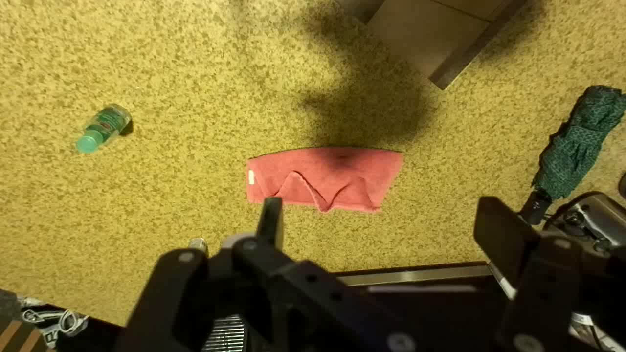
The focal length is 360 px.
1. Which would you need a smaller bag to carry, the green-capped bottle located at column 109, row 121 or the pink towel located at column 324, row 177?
the green-capped bottle
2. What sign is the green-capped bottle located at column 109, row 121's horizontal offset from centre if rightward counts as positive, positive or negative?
negative
